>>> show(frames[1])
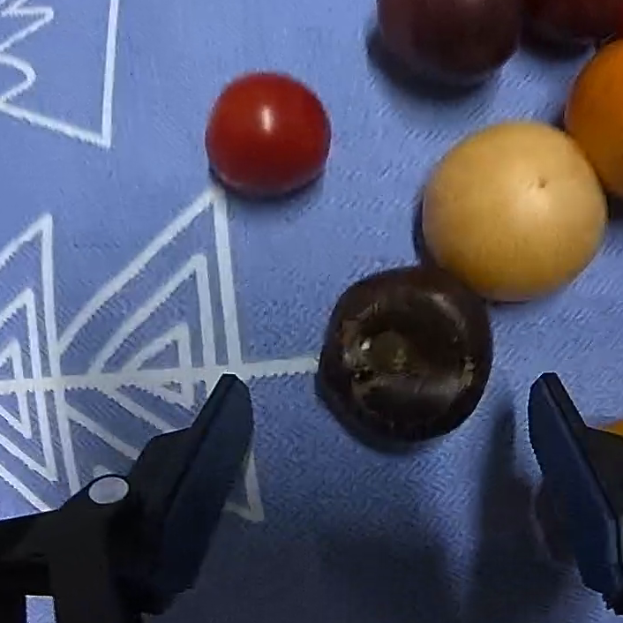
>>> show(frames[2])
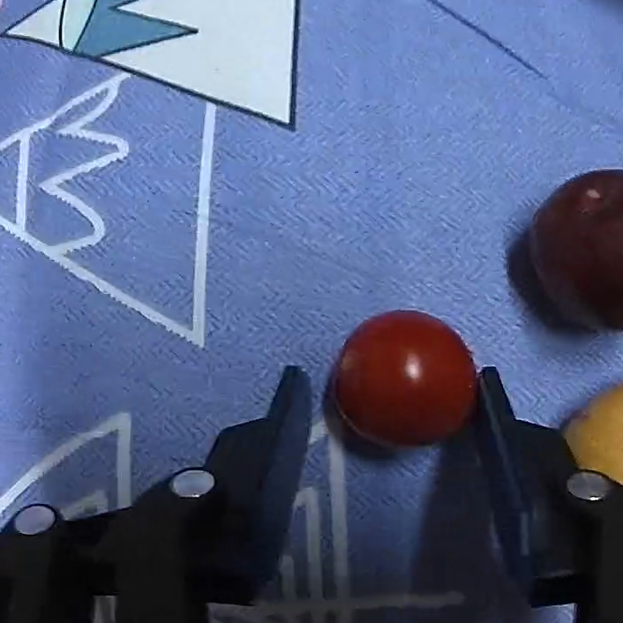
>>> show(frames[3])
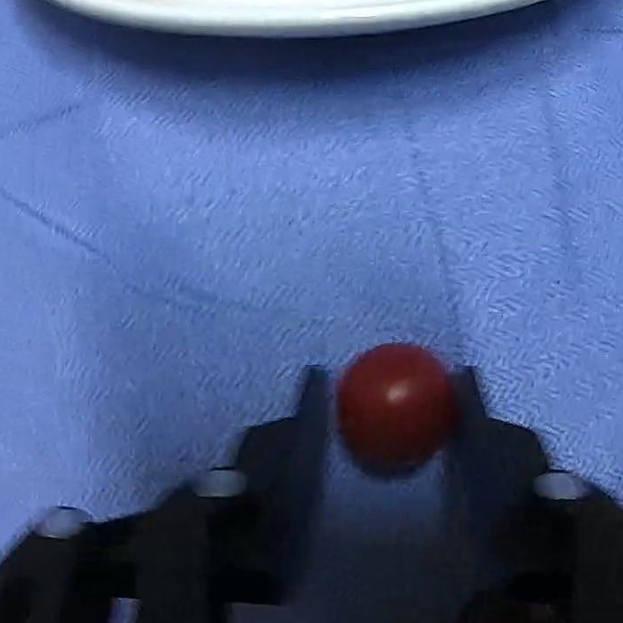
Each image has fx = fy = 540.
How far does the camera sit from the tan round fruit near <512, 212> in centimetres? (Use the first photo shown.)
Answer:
The camera is 11.6 cm from the tan round fruit near <512, 212>.
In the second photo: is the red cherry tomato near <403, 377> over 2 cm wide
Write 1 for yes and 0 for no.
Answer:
1
